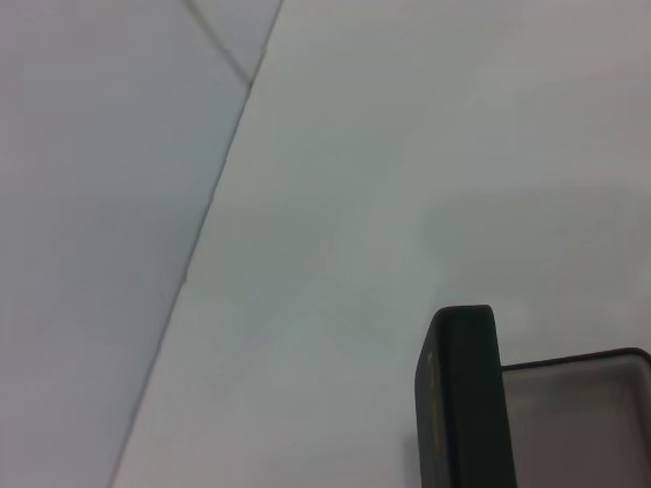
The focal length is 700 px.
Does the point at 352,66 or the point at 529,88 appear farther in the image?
the point at 352,66

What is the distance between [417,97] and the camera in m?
0.414

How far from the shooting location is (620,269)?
0.313m

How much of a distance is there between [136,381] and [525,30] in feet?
0.952

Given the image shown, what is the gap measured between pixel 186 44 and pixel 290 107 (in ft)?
0.258

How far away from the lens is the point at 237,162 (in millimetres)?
447

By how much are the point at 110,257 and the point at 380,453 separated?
0.165 m

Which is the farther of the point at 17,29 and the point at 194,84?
the point at 194,84

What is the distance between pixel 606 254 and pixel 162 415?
0.239 meters

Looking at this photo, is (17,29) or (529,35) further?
(529,35)

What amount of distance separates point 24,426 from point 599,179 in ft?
0.944

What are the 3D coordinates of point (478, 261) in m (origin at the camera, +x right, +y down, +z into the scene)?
(0.074, 0.008, 0.344)

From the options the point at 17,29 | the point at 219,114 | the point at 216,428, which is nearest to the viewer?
the point at 17,29

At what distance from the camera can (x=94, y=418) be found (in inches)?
13.77

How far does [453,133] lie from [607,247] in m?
0.109

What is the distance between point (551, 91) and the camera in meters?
0.376

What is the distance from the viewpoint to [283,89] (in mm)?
464

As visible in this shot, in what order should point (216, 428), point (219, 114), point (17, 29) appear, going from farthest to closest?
point (219, 114) → point (216, 428) → point (17, 29)

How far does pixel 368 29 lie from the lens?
1.505 ft

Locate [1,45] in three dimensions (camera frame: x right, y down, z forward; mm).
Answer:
(-136, -83, 297)

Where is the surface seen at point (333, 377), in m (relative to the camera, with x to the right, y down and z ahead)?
(0.004, 0.066, 0.347)

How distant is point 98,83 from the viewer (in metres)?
0.346

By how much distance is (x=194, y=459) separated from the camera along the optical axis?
0.358 meters
